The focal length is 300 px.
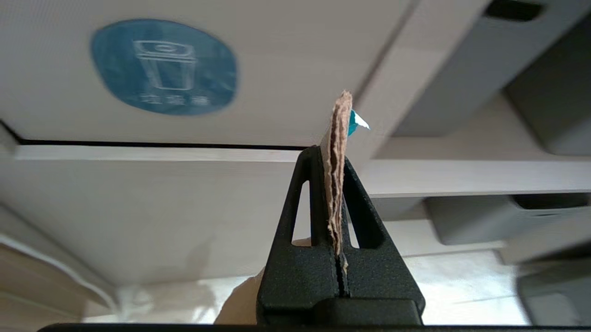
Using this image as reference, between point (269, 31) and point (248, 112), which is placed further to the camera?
point (248, 112)

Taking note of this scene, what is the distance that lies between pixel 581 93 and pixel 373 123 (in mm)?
519

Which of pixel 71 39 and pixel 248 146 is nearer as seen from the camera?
pixel 71 39

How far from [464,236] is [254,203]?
76.4 centimetres

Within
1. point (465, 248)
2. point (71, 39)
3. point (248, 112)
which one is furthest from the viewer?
point (465, 248)

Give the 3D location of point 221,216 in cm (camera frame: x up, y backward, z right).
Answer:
(-6.7, -43.0, -10.5)

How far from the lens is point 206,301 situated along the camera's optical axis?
72.3 centimetres

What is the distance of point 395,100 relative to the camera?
11.08 inches

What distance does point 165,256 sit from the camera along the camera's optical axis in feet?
1.802

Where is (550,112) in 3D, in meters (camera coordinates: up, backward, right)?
(0.114, -0.600, 0.518)

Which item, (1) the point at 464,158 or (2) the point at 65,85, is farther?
(1) the point at 464,158

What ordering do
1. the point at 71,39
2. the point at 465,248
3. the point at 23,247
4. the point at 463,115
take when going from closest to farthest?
the point at 71,39, the point at 23,247, the point at 463,115, the point at 465,248

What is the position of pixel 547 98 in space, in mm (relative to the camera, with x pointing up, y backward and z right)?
(144, -604, 516)

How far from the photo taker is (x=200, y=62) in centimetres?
22.2

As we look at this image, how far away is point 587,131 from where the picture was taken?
554mm

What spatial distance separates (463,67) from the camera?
41.5cm

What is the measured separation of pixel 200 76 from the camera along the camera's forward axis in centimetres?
23.3

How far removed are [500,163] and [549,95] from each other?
203 millimetres

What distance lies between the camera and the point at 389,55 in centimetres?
23.7

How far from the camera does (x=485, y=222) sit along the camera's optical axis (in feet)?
2.625

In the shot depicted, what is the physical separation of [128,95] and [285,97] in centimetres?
12.8

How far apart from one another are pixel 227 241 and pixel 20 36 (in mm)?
402

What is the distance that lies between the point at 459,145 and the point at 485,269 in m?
0.658
